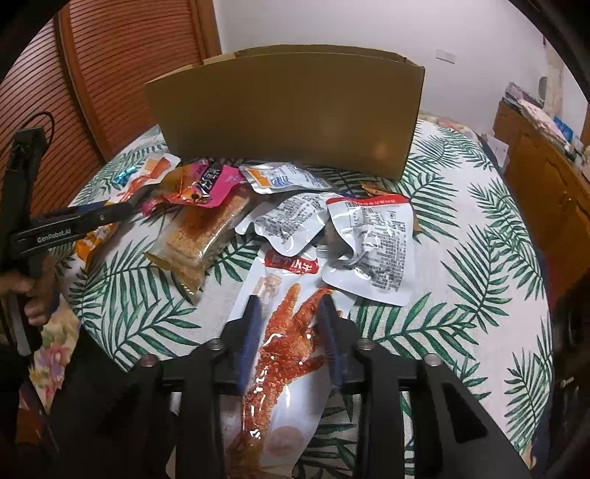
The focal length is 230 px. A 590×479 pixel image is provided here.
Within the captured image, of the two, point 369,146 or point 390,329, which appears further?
point 369,146

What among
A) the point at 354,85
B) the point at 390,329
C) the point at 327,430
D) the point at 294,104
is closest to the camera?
the point at 327,430

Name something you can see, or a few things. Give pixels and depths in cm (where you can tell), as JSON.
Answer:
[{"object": "pink pouch", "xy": [207, 184], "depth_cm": 18.5}, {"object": "box", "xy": [288, 111], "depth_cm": 18.9}, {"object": "cracker pack", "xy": [207, 236], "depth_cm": 16.2}, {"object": "clear chicken-foot packet", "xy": [288, 350]}]

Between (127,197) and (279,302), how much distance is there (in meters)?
0.208

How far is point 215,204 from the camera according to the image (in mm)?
166

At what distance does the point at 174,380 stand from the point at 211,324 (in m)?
0.076

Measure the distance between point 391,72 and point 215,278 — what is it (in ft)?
0.700

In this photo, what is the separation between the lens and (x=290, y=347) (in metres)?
0.114

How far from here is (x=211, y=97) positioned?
0.630 ft

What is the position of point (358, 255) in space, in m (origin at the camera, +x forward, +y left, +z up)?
(0.140, -0.044, -0.007)

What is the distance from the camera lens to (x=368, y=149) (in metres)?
0.196

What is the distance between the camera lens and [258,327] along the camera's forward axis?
0.112 metres

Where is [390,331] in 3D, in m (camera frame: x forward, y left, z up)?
(0.126, -0.064, -0.055)

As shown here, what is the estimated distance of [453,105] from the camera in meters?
1.298

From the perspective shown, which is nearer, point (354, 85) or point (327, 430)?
point (327, 430)

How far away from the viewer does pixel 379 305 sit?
13.8cm

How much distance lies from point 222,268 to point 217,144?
0.167m

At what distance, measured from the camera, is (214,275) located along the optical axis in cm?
16.1
